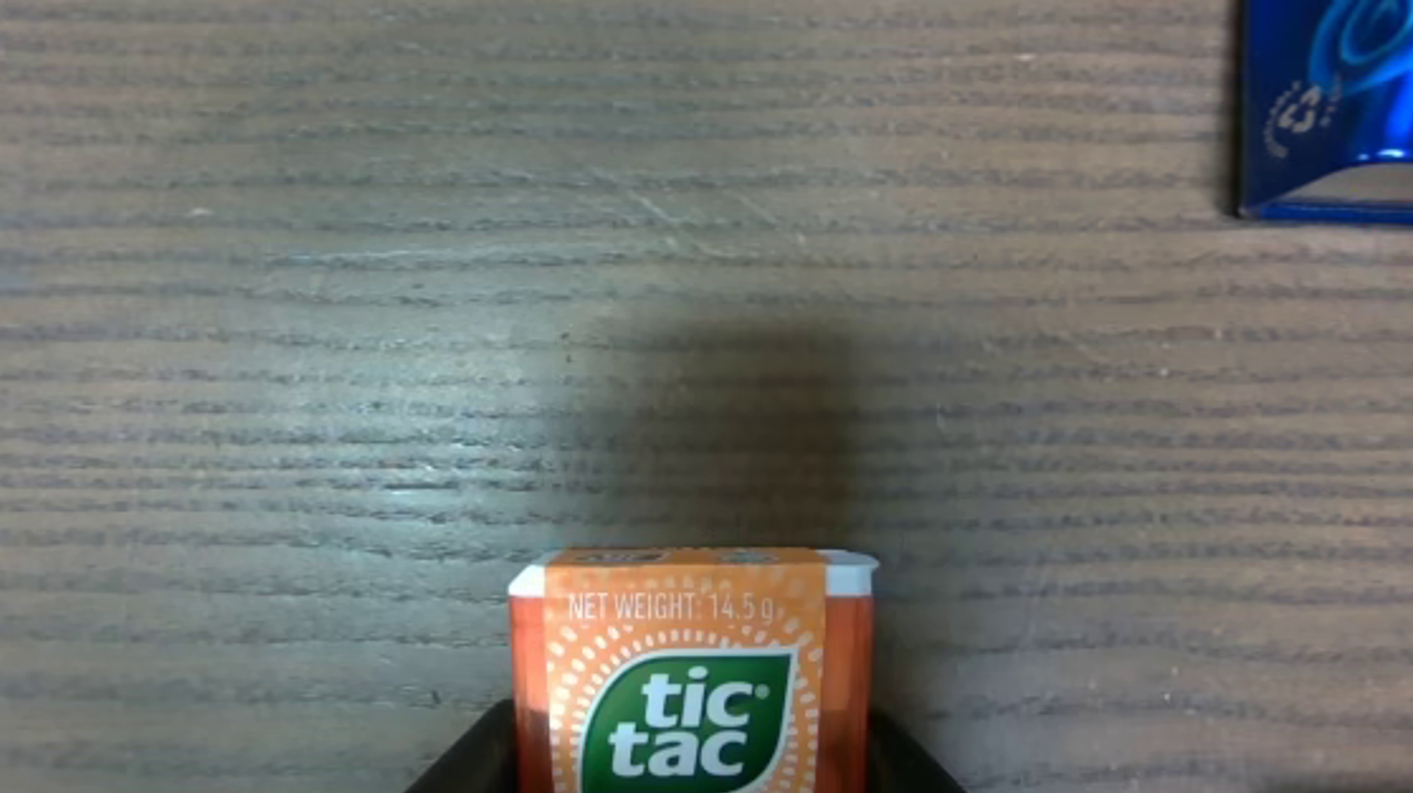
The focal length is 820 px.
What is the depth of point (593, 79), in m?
0.10
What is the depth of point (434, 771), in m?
0.08
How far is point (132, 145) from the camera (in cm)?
9.7
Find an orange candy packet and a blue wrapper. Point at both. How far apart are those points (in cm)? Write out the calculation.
Orange candy packet: at (690, 647), depth: about 7.1 cm
Blue wrapper: at (1371, 138), depth: about 8.4 cm
Gap in the image plane: about 8.6 cm
Depth gap = 8.4 - 7.1 = 1.3 cm
Distance = sqrt(gap in the image plane^2 + depth gap^2) = sqrt(8.6^2 + 1.3^2) = 8.7 cm
